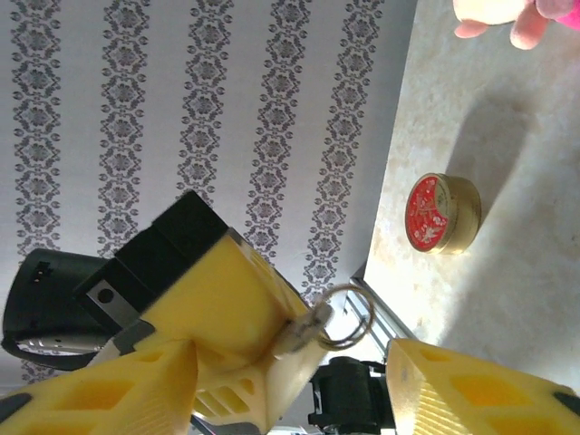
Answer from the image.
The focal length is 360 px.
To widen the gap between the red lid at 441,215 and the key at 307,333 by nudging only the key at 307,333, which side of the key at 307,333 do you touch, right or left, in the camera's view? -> right
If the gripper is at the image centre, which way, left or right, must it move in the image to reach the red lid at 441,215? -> right
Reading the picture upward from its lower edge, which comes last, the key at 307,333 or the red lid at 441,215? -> the red lid
